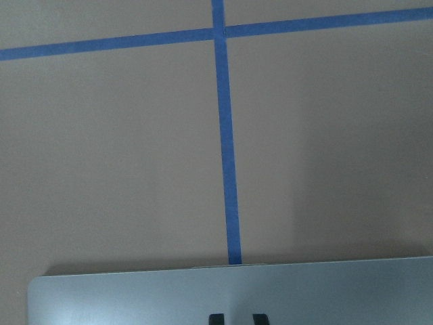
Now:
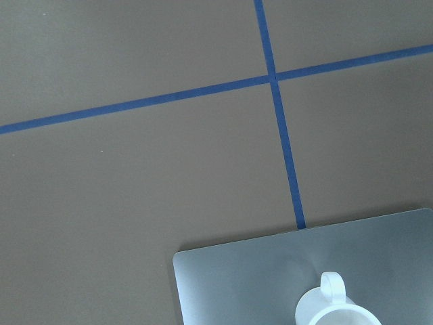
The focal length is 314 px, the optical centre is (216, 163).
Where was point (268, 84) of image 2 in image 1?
[212, 41]
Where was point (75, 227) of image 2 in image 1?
out of view
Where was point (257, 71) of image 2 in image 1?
[198, 22]
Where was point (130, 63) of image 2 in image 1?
out of view
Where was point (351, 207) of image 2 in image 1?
[316, 240]
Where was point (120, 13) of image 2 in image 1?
out of view
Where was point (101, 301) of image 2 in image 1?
out of view
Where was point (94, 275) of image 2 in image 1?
out of view
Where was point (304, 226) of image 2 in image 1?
[239, 261]
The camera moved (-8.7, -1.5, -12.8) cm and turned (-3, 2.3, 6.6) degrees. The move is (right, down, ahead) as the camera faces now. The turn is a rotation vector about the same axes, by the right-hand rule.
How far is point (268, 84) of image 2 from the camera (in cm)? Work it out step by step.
In image 1: (212, 41)
Lens distortion: small
With the camera's turn undone = (212, 41) rotated by (3, -2.3, -6.6) degrees = (184, 23)
Disparity in x = 184 - 268 = -84 px
Pixels from centre = 184 - 216 = -32 px
Depth = (focal length × move right - pixels from centre × move ahead) / disparity = (314 × (-8.7) - (-32) × (-12.8)) / (-84) = (-2731.8 - 409.6) / (-84) = -3141.4 / (-84) = 37.4 cm
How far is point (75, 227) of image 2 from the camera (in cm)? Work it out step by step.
In image 1: out of view, so can't triangulate
Depth ≈ 37.6 cm
